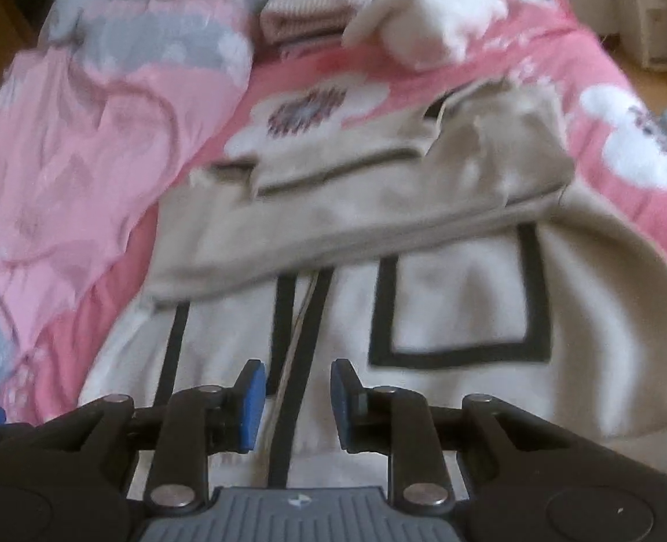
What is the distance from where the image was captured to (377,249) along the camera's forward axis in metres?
0.336

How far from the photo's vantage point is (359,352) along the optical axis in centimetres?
27.8

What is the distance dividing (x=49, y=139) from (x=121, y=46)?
9.13 inches

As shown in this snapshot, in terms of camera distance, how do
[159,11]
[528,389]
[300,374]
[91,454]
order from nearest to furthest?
[91,454] < [528,389] < [300,374] < [159,11]

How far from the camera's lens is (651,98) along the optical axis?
1.116 m

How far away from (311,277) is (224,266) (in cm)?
8.3

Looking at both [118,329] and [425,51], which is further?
[425,51]

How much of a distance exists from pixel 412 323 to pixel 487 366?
0.061 meters

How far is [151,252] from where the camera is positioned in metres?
0.479

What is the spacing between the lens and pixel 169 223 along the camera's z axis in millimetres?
481

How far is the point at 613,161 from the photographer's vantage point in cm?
31.1

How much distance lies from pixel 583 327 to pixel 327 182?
0.914 ft

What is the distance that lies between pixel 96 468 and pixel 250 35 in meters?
0.924

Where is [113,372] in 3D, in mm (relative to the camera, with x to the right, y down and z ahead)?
(-203, 95, 358)

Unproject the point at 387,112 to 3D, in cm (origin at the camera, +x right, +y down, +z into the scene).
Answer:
(6.9, -19.5, 50.9)

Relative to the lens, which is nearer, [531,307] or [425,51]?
[531,307]

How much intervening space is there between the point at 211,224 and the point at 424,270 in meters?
0.242

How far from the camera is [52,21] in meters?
0.687

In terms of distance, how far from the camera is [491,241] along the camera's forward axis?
0.300 meters

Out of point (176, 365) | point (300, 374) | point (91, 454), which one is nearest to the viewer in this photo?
point (91, 454)

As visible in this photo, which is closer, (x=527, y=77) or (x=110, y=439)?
(x=110, y=439)

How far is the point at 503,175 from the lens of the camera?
325 millimetres

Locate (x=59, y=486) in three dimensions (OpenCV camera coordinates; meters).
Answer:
(-0.041, 0.033, 0.050)
